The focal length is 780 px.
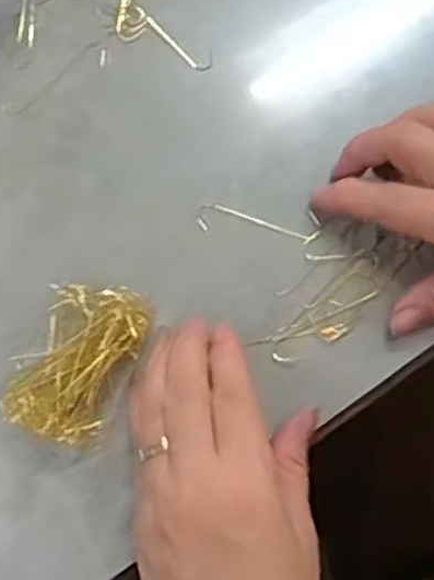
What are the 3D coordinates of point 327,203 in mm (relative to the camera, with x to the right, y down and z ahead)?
(55, -43, 379)

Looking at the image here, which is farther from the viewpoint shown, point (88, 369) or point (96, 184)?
point (96, 184)

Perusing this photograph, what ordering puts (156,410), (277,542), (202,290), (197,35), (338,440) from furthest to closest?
(338,440) → (197,35) → (202,290) → (156,410) → (277,542)

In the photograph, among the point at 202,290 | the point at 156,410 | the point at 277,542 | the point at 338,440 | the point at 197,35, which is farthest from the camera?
the point at 338,440

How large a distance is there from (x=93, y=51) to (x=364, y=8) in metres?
0.15

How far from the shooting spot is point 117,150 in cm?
40.5

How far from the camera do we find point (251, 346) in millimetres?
371

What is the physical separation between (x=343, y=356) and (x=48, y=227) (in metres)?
0.16

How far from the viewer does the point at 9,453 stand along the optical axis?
37.0 centimetres

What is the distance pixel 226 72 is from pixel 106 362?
0.557 feet

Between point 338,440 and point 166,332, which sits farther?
point 338,440

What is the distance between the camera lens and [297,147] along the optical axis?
0.41 meters

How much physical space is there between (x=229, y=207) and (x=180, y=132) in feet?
0.16

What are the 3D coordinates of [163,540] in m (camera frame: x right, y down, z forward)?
(-0.020, 0.096, 0.311)

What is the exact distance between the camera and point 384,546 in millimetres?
593

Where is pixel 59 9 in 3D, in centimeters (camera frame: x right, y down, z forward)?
(-8.9, -15.9, 43.4)

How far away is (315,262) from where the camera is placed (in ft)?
1.26

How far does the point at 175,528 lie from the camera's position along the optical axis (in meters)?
0.31

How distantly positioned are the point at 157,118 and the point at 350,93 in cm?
10.7

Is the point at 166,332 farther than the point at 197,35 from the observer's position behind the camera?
No

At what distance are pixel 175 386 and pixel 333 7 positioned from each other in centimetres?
23.5

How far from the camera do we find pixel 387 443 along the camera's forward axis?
59.5cm

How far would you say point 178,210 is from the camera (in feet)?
1.29
